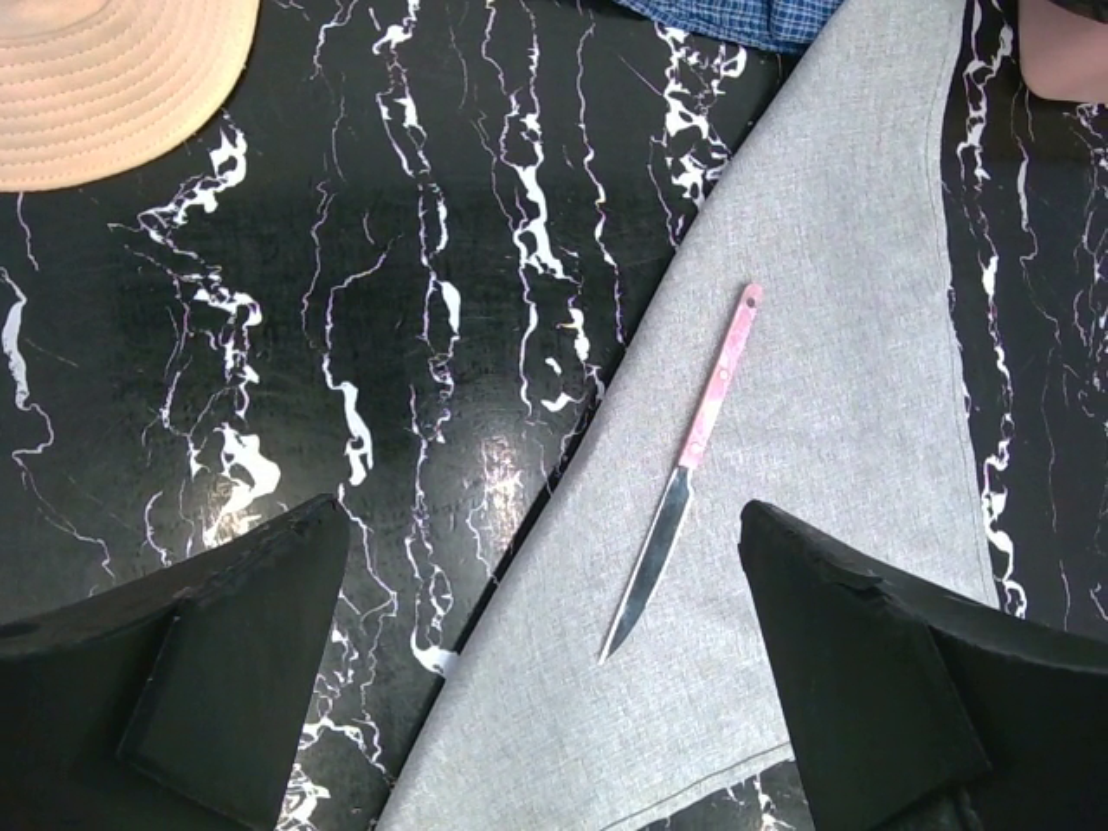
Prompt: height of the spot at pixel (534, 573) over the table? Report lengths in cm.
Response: Measured up from the table, the spot at pixel (534, 573) is at 1.6cm.

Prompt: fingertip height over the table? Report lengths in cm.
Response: The fingertips are 21.5cm off the table.

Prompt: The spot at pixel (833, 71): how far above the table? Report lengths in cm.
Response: Measured up from the table, the spot at pixel (833, 71) is at 2.2cm.

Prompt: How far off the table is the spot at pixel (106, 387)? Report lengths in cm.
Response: The spot at pixel (106, 387) is 0.0cm above the table.

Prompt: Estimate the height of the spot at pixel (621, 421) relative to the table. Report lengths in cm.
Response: Measured up from the table, the spot at pixel (621, 421) is at 1.6cm.

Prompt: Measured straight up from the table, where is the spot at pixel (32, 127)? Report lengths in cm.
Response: Measured up from the table, the spot at pixel (32, 127) is at 1.8cm.

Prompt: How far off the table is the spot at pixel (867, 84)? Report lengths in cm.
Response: Measured up from the table, the spot at pixel (867, 84) is at 1.8cm.

